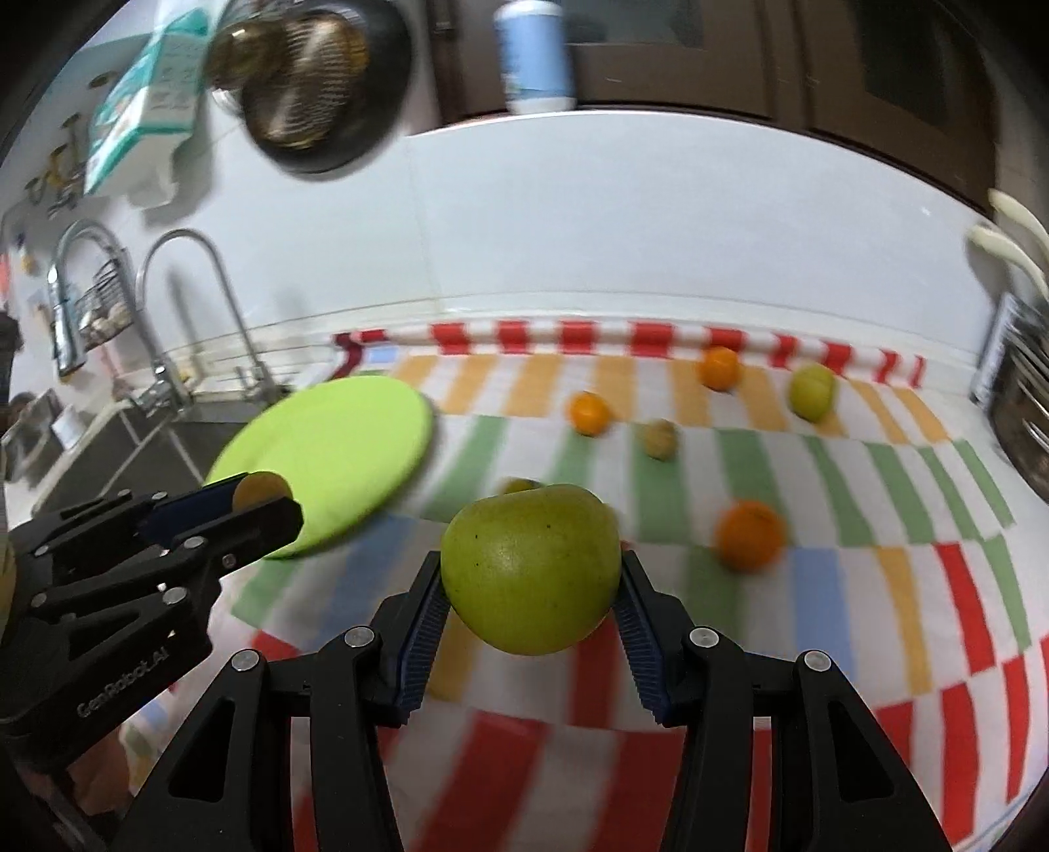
If the camera swivels sideways, in which direction, right or left, is the green plate located at (344, 442) lost before it is ever centred? Answer: Right.
Of right or left, which half of the picture lacks the part of the green plate located at (344, 442)? Answer: Right.
